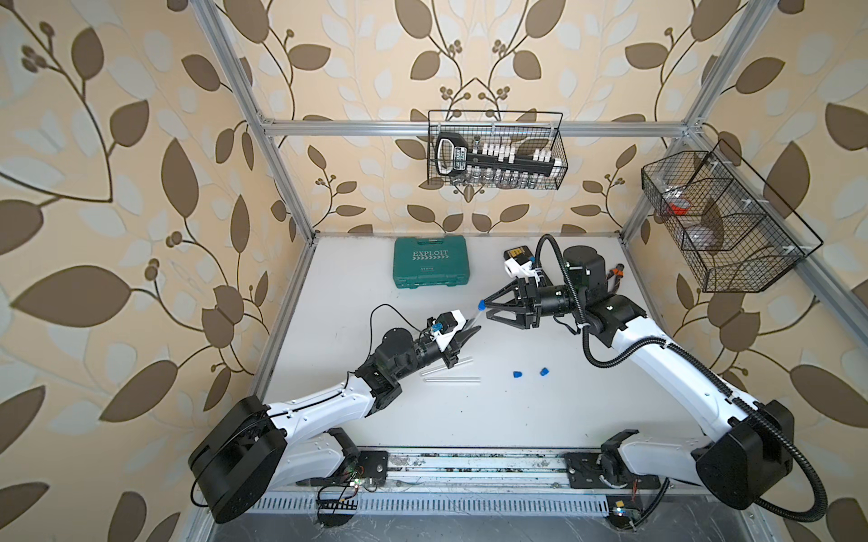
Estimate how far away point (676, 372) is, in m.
0.467
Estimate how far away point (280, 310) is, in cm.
108.7
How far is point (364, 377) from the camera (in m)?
0.616
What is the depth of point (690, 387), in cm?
44.9
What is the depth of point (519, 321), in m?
0.664
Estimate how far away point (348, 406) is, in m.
0.547
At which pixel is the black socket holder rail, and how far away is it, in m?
(452, 157), 0.863 m
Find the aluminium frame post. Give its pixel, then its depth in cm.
(279, 159), 102.0 cm
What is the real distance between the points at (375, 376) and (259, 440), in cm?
21.0
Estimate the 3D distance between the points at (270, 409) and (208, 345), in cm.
42.2
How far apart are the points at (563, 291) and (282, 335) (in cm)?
81.2
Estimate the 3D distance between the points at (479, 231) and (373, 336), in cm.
69.9
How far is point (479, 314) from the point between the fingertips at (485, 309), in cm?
1.8
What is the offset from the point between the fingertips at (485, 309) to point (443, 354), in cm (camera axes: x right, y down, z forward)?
-8.5, 9.3, 1.7
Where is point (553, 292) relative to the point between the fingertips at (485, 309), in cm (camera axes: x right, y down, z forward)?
12.3, -3.8, -3.6
